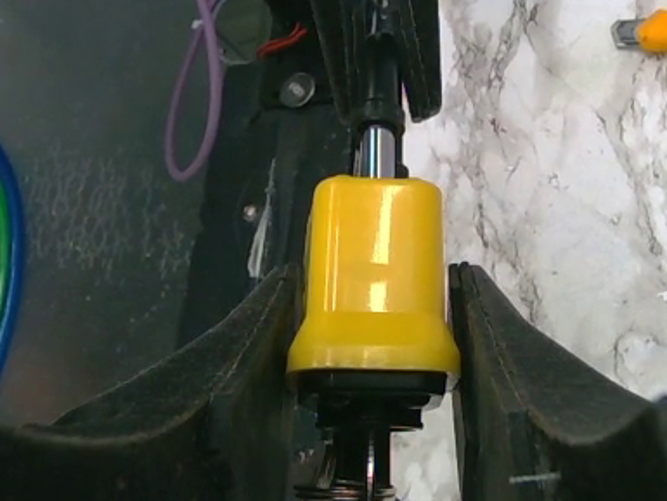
Q1. Find the distance between the yellow padlock located at (373, 274) and the camera. Measure in millimeters.
A1. 109 mm

Q2. Find the distance between the spot at (544, 169) and the camera. Measure in millimeters.
A2. 414 mm

Q3. Find the distance between the spot at (116, 318) and the camera. Measure in millimeters.
A3. 544 mm

Q4. Find the distance between the spot at (213, 463) and the camera. Measure in millimeters.
A4. 79 mm

